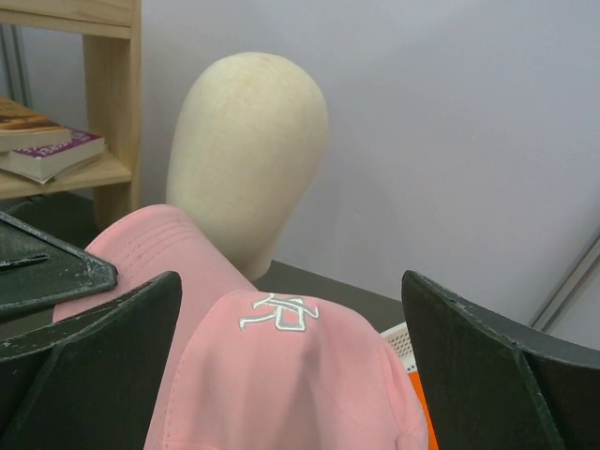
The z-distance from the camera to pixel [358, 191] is 28.8 in.
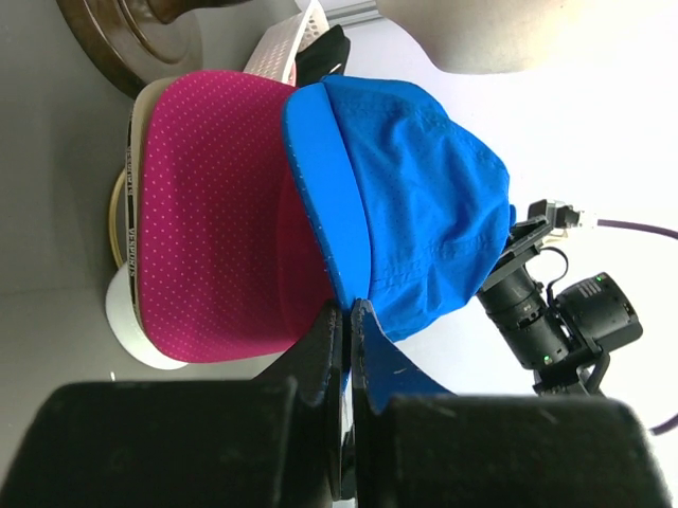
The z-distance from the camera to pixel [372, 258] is 7.1 in.
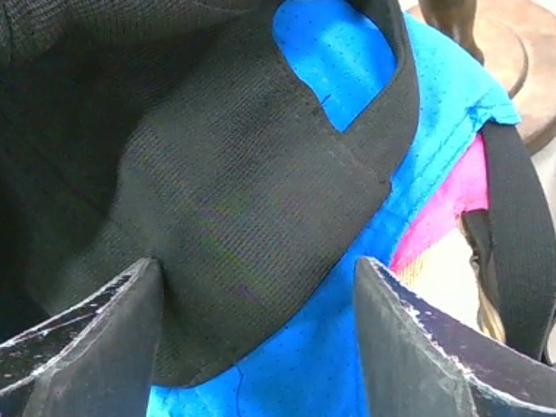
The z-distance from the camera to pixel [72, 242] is 5.4 in.
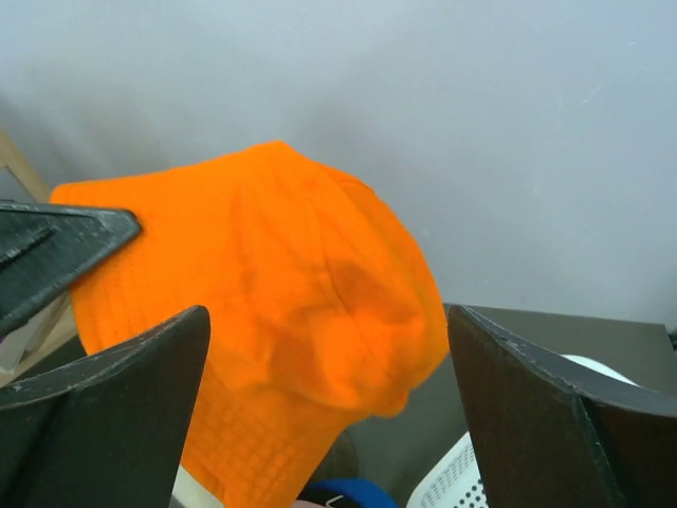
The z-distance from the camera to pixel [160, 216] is 8.0 in.
